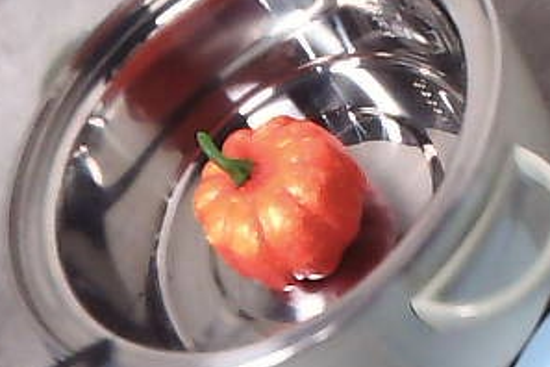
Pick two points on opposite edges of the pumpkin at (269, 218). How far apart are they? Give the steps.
Actual size ~ 7.6 cm
Edges: (235, 271), (327, 132)
Size in the image = sqrt((327 - 235)**2 + (271 - 132)**2) = 167 px
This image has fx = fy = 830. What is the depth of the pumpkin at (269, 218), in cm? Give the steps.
Distance from the camera = focal length * actual size / size in the image = 830 * 7.6 / 167 = 37.8 cm
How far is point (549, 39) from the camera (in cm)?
47.9
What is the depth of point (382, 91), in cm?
44.0
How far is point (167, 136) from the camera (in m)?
0.439
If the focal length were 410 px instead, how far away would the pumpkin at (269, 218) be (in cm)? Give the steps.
Distance from the camera = focal length * actual size / size in the image = 410 * 7.6 / 167 = 18.7 cm
